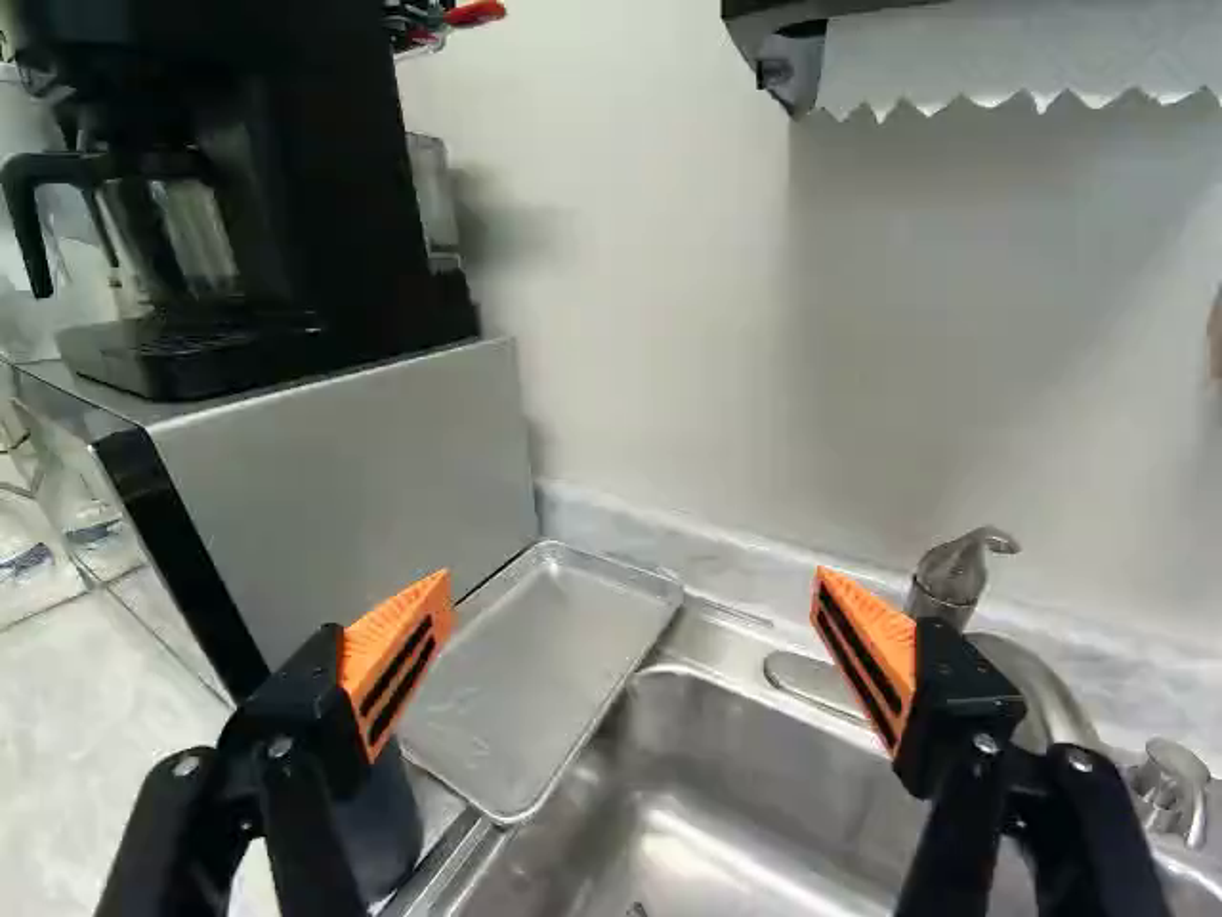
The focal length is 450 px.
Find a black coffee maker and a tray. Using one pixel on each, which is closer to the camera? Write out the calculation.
Black coffee maker: pixel (235, 125), depth ≈ 31.8 cm
Tray: pixel (554, 635), depth ≈ 54.3 cm
Comparison: 31.8 < 54.3
Answer: black coffee maker
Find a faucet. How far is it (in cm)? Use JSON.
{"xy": [936, 581], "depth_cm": 36.8}
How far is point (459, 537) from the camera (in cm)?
53.1
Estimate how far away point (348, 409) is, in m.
0.380
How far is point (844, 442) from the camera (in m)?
0.470
